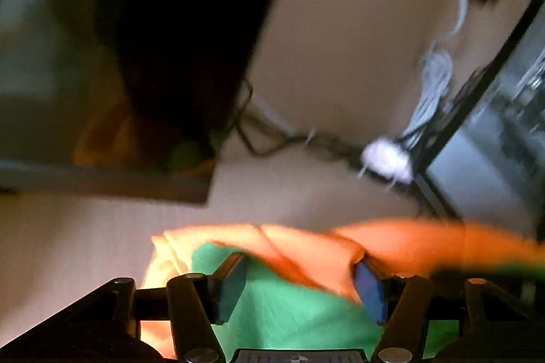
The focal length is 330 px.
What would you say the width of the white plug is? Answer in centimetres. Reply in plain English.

The estimated width of the white plug is 5.1 cm.

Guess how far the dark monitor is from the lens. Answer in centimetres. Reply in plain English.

The camera sees the dark monitor at a depth of 12.2 cm.

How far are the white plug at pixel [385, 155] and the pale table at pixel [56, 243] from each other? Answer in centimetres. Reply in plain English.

Measured point to point, the white plug and the pale table are 39.8 cm apart.

